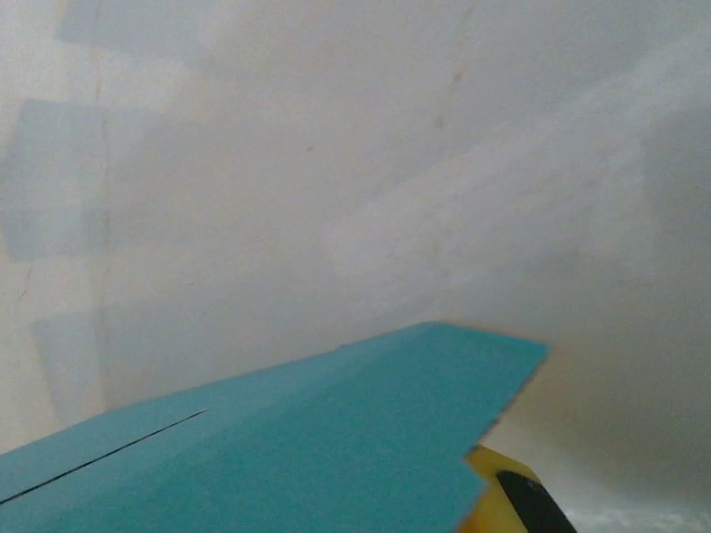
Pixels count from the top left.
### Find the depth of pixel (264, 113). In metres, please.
0.128

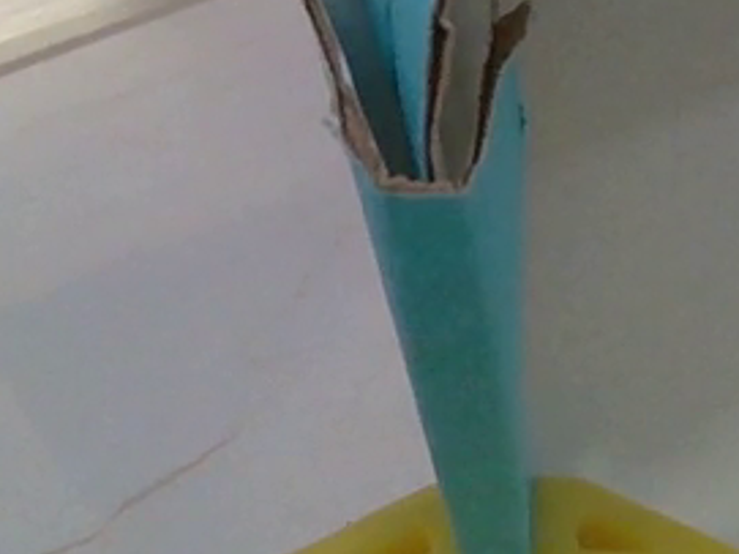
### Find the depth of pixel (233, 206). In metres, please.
0.320

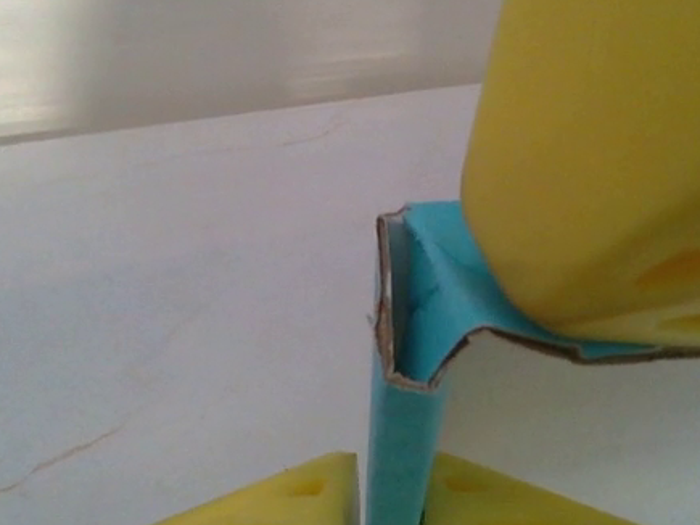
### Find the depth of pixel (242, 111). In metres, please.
0.490

